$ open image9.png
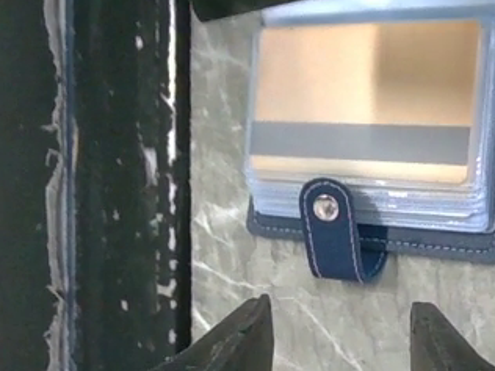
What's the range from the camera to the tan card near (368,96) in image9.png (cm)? About 23.8 cm.
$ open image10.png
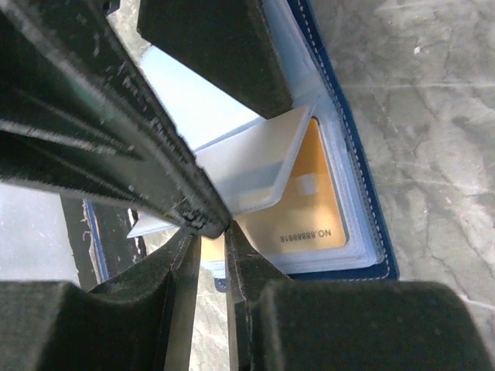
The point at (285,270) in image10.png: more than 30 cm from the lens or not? No
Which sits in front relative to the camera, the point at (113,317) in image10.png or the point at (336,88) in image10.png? Looks like the point at (113,317) in image10.png.
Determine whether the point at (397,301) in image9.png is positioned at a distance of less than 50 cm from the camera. Yes
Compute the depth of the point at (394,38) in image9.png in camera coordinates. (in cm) 23.5 cm.
